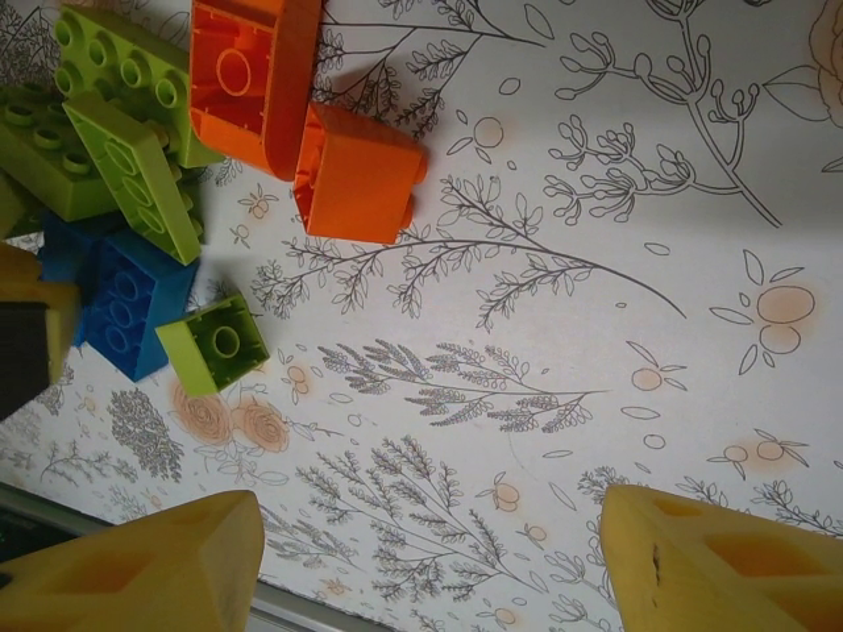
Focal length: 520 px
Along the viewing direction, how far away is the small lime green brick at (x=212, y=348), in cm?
20.5 cm
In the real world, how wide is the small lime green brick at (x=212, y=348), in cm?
3.6 cm
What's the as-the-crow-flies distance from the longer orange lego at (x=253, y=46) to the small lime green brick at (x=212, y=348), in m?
0.112 m
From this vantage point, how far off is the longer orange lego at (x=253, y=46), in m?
0.153 m
